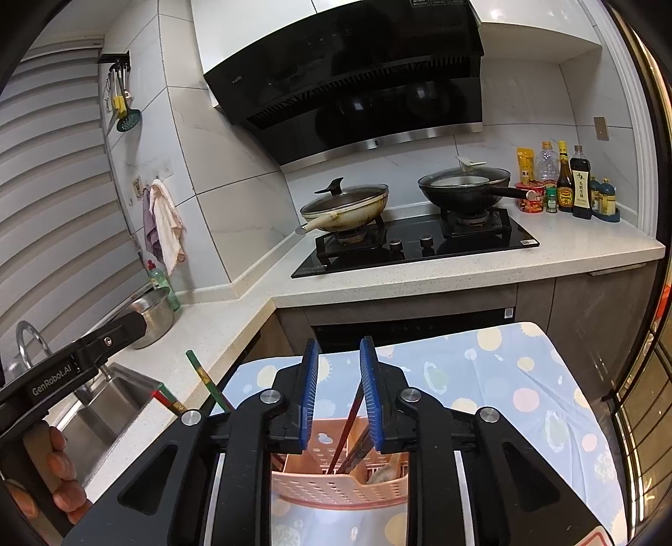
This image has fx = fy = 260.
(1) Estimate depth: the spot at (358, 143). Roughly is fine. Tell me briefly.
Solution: Looks like 95 centimeters.
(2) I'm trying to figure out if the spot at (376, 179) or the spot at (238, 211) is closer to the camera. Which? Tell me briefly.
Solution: The spot at (238, 211) is closest.
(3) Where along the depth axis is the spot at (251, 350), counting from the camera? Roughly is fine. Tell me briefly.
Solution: Maybe 63 centimeters.
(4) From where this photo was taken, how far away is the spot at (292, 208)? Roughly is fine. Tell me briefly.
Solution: About 122 centimeters.
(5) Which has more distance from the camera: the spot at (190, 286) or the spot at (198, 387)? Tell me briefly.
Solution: I'd go with the spot at (190, 286).
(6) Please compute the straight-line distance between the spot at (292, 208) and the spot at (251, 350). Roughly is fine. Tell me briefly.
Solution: Looks like 79 centimeters.
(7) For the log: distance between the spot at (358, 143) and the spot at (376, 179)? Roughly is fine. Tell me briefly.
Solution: ~18 centimeters
